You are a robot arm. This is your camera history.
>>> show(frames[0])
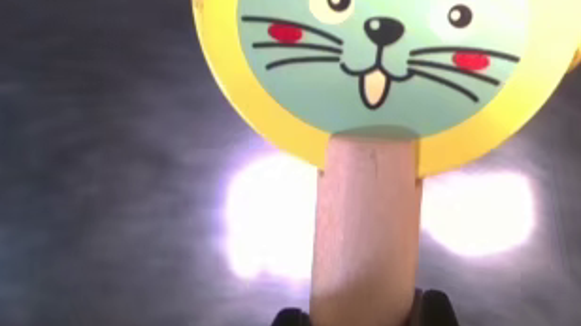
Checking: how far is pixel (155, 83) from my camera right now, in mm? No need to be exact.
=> 267
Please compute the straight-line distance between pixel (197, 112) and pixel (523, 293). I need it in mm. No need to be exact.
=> 167
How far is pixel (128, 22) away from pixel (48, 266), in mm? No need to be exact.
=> 119
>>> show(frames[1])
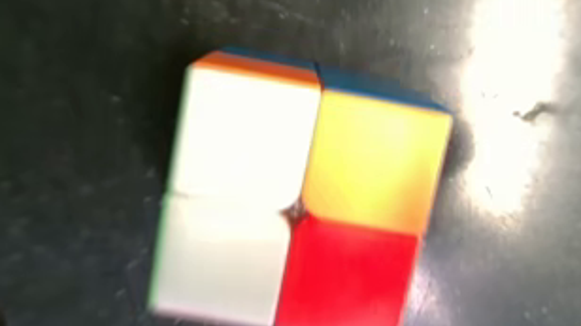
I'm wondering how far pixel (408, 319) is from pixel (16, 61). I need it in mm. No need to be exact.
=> 133
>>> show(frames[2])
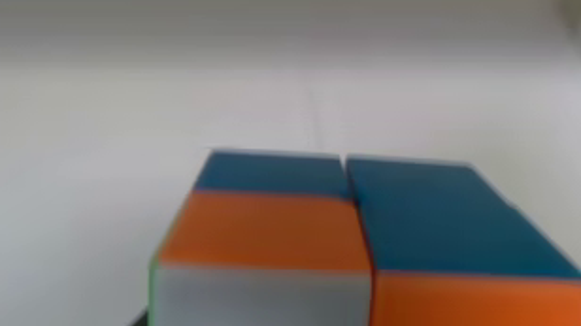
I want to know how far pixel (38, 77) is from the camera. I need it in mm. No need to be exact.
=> 302
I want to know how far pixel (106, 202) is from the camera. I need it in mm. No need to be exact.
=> 267
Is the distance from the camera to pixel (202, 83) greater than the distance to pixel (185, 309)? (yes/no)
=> yes
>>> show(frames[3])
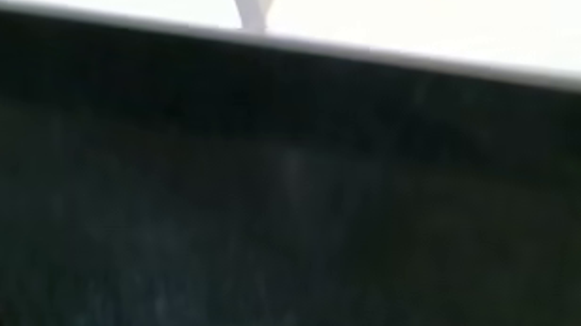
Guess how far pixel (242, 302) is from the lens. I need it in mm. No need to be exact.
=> 362
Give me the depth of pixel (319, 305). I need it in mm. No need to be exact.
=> 356
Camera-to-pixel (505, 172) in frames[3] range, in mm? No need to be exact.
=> 373
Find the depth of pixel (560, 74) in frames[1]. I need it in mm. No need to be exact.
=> 168
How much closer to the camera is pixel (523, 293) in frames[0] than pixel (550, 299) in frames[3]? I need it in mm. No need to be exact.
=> 65
